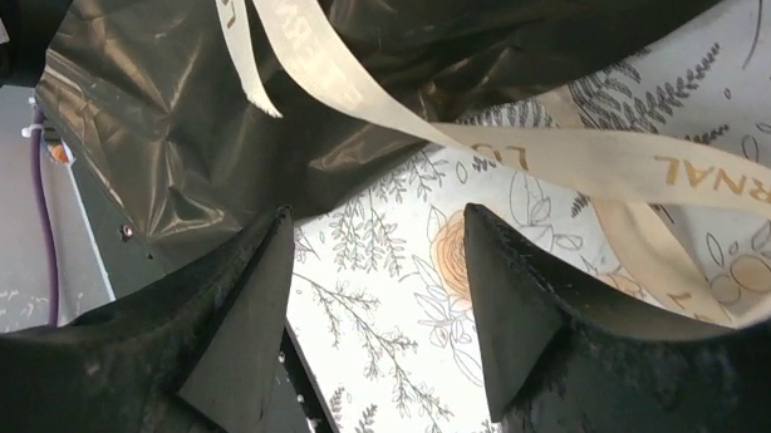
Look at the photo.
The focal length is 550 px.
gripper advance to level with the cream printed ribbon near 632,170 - 0.04 m.
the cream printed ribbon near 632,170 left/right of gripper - Right.
